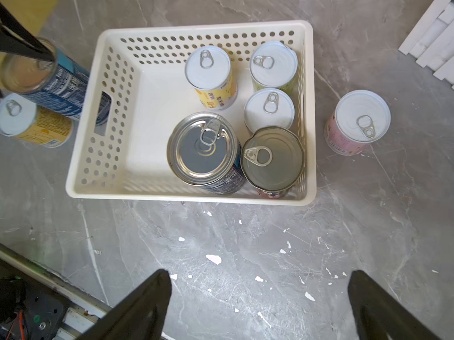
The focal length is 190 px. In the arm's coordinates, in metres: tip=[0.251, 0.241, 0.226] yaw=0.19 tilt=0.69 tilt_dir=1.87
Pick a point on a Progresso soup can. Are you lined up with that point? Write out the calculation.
Progresso soup can: at (203, 146)
Spot straight below the gripper: (266, 237)
Error right in the image ≈ -0.072 m
Error up in the image ≈ 0.106 m
Image right, in the arm's axes = (cos(yaw), sin(yaw)) = (cos(0.19), sin(0.19)) = (0.982, 0.189)
Image up, in the arm's axes = (-sin(yaw), cos(yaw)) = (-0.189, 0.982)
Move = error right × image right + error up × image up = -0.072 × (0.982, 0.189) + 0.106 × (-0.189, 0.982) = (-0.091, 0.090) m
Target = tip + move = (0.251, 0.241) + (-0.091, 0.090) = (0.160, 0.331) m
Distance to move = √((-0.091)² + 0.090²) = 0.128 m
Lined up (within 0.02 m)? 0.128 ≥ 0.02, so no
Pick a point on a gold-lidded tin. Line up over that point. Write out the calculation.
Gold-lidded tin: at (271, 158)
Spot straight below the gripper: (266, 237)
Error right in the image ≈ 0.009 m
Error up in the image ≈ 0.091 m
Image right, in the arm's axes = (cos(yaw), sin(yaw)) = (cos(0.19), sin(0.19)) = (0.982, 0.189)
Image up, in the arm's axes = (-sin(yaw), cos(yaw)) = (-0.189, 0.982)
Move = error right × image right + error up × image up = 0.009 × (0.982, 0.189) + 0.091 × (-0.189, 0.982) = (-0.008, 0.091) m
Target = tip + move = (0.251, 0.241) + (-0.008, 0.091) = (0.243, 0.332) m
Distance to move = √((-0.008)² + 0.091²) = 0.091 m
Lined up to begin with (within 0.02 m)? 0.091 ≥ 0.02, so no
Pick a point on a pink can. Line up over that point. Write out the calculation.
Pink can: at (359, 122)
Spot straight below the gripper: (266, 237)
Error right in the image ≈ 0.132 m
Error up in the image ≈ 0.153 m
Image right, in the arm's axes = (cos(yaw), sin(yaw)) = (cos(0.19), sin(0.19)) = (0.982, 0.189)
Image up, in the arm's axes = (-sin(yaw), cos(yaw)) = (-0.189, 0.982)
Move = error right × image right + error up × image up = 0.132 × (0.982, 0.189) + 0.153 × (-0.189, 0.982) = (0.101, 0.175) m
Target = tip + move = (0.251, 0.241) + (0.101, 0.175) = (0.352, 0.416) m
Distance to move = √(0.101² + 0.175²) = 0.202 m
Lined up to begin with (within 0.02 m)? 0.202 ≥ 0.02, so no
